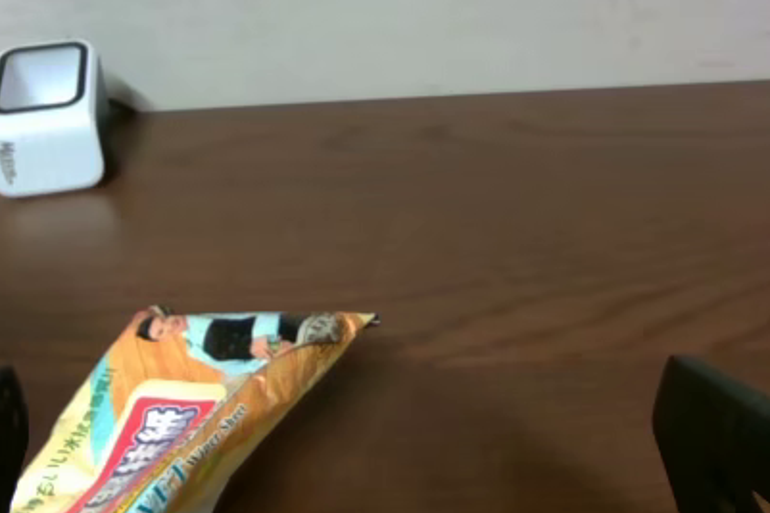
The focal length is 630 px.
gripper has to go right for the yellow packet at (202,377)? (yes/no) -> No
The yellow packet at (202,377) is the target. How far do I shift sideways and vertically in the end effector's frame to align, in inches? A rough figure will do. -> The gripper should go 2 inches to the left and 4 inches down.
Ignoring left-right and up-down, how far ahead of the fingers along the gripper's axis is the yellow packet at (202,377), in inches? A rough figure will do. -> Close to 5 inches.
